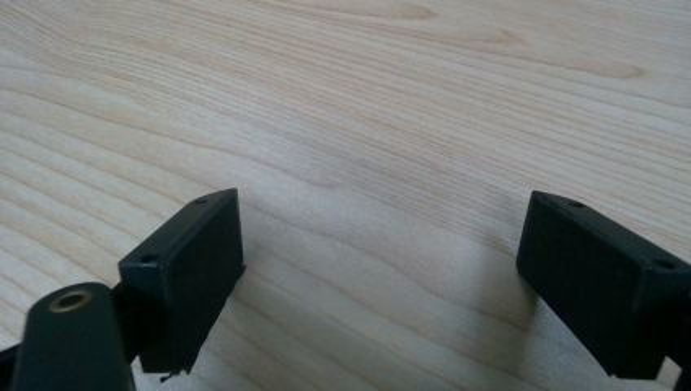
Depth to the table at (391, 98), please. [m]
0.130
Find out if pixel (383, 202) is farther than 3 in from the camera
yes
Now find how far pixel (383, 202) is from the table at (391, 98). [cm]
4.3
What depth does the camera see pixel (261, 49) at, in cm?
14.3
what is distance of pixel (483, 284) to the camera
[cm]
9.9
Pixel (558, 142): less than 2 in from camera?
no
